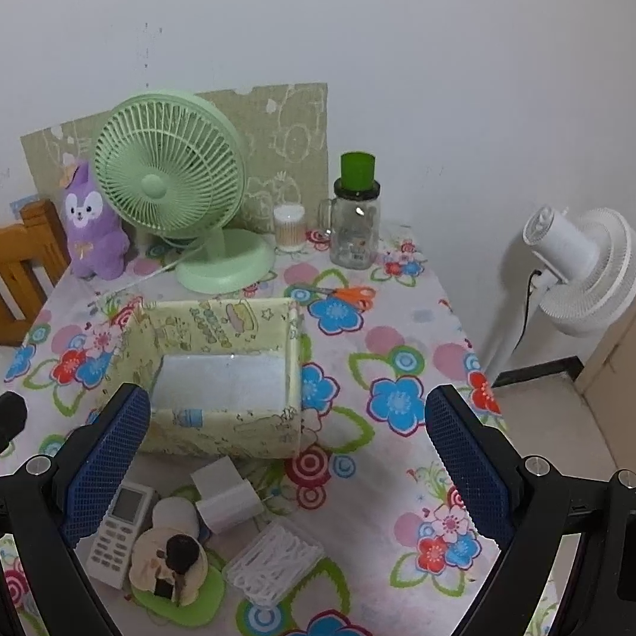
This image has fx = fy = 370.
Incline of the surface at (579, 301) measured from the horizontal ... 64°
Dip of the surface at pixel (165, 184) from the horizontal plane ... 83°
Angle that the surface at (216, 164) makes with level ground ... 88°
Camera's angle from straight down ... 45°
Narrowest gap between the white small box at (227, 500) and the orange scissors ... 29 cm
